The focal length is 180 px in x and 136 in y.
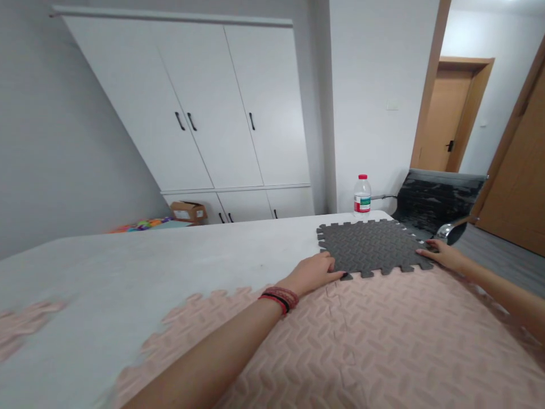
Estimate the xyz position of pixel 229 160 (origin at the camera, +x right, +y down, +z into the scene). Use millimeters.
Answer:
(-285, -418, 1440)

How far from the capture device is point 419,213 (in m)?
0.956

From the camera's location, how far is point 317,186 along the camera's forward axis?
2.117m

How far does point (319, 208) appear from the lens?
2.285 metres

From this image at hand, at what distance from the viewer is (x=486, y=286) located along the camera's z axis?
0.697ft

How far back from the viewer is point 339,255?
439 millimetres

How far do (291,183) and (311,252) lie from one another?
3.338ft

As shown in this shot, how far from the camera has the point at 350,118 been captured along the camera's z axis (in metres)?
0.997

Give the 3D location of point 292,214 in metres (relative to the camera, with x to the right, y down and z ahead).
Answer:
(0.185, 0.121, 1.644)

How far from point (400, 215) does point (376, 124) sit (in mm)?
856

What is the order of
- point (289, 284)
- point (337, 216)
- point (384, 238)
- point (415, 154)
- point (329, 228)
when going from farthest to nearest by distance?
point (415, 154), point (337, 216), point (329, 228), point (384, 238), point (289, 284)

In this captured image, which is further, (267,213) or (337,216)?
(267,213)

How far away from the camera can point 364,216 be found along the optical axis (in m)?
0.654

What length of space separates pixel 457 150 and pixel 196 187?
12.534ft

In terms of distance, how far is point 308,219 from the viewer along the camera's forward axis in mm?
716

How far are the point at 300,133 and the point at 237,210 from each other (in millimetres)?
998

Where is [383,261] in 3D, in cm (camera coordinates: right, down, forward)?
(26.0, 18.5, 37.1)

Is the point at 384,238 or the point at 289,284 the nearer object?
the point at 289,284

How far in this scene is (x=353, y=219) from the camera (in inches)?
25.32

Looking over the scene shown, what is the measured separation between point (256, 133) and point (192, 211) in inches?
33.58

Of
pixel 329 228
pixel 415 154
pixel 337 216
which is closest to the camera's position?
pixel 329 228

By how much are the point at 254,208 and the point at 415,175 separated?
1331 millimetres

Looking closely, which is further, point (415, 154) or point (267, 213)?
point (267, 213)
